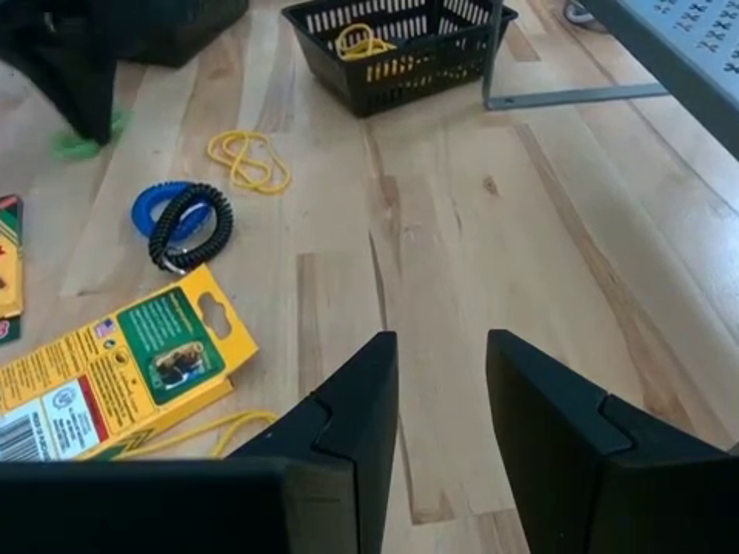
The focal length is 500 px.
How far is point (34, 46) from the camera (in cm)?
30.3
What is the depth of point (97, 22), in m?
0.292
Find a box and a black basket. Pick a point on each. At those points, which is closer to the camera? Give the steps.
Box: pixel (77, 402), depth ≈ 21.9 cm
Black basket: pixel (441, 68), depth ≈ 39.0 cm
Depths: 21.9 < 39.0
Closer: box
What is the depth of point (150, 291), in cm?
27.5
